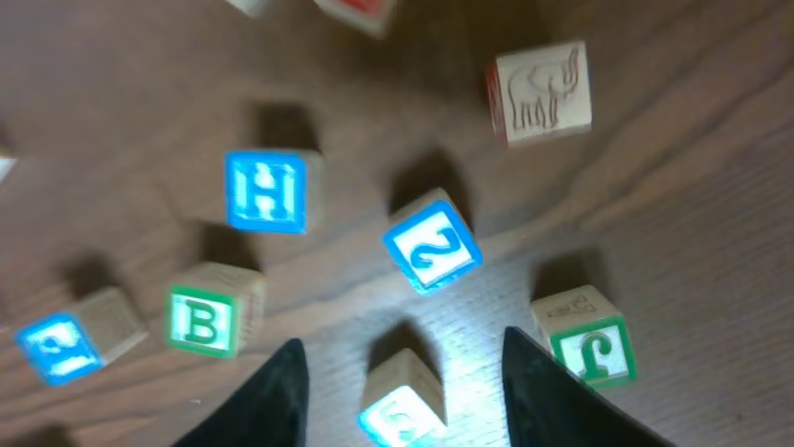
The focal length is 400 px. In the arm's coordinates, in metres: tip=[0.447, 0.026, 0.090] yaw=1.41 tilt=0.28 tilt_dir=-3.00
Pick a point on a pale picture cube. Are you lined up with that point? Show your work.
Pale picture cube: at (579, 320)
Where the gripper would land: (408, 282)
Offset right in the image ≈ 0.069 m
Offset up in the image ≈ -0.015 m
Image right, in the arm's axes = (cos(yaw), sin(yaw)) = (cos(1.41), sin(1.41)) = (0.160, 0.987)
Image up, in the arm's axes = (-sin(yaw), cos(yaw)) = (-0.987, 0.160)
Move = offset right × image right + offset up × image up = 0.069 × (0.160, 0.987) + (-0.015) × (-0.987, 0.160) = (0.026, 0.066) m
Target = tip + move = (0.447, 0.026) + (0.026, 0.066) = (0.473, 0.092) m
Length of the move = √(0.026² + 0.066²) = 0.071 m
Lined up (within 0.02 m)? 0.071 ≥ 0.02, so no
